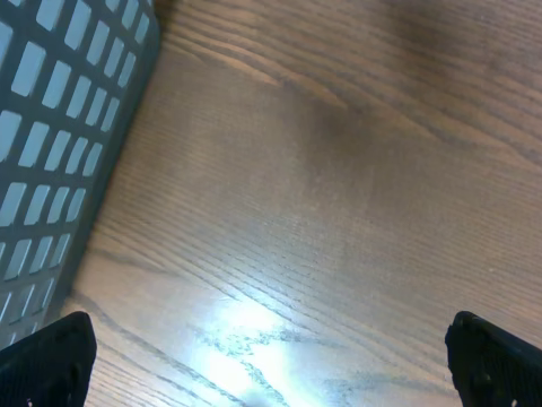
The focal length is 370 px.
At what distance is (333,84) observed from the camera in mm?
307

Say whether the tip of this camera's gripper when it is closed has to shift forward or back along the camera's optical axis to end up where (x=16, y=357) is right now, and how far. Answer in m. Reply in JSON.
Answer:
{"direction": "back", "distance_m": 0.028}

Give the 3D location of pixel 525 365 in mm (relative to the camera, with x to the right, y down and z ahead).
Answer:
(48, 30, 68)

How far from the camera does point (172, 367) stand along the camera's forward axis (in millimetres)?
310

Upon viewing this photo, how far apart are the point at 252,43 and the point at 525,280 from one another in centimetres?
29.2

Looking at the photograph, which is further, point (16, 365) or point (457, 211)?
point (457, 211)

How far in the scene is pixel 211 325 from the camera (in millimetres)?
308

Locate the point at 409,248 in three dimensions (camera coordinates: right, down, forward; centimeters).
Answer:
(11.0, 3.6, 29.3)

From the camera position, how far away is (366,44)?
30.6 centimetres

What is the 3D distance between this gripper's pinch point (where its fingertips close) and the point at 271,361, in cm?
22.6

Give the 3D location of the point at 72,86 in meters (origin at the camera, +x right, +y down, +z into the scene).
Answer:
(-0.118, -0.069, 0.215)

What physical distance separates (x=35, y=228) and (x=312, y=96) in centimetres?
22.7

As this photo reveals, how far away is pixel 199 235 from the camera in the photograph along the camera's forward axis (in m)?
0.313

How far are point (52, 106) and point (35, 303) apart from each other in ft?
0.494

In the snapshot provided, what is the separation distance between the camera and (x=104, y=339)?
0.318 meters

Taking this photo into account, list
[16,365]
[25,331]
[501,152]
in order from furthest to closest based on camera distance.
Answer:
[501,152]
[25,331]
[16,365]

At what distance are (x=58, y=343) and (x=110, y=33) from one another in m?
0.217

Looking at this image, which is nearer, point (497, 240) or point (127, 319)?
point (497, 240)

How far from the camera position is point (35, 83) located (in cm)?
18.5

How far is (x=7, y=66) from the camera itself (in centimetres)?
16.5

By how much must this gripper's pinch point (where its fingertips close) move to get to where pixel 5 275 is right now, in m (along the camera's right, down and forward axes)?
(-0.158, 0.009, 0.122)

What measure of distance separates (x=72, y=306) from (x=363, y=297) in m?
0.253

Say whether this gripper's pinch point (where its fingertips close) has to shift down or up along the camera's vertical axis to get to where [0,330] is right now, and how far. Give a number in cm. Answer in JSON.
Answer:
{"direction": "down", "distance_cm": 4.9}

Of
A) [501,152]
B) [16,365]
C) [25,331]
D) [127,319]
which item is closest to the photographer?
[16,365]

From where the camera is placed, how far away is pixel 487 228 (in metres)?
0.287

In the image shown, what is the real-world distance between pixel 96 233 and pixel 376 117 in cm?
26.2

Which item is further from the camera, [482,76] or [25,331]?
[482,76]
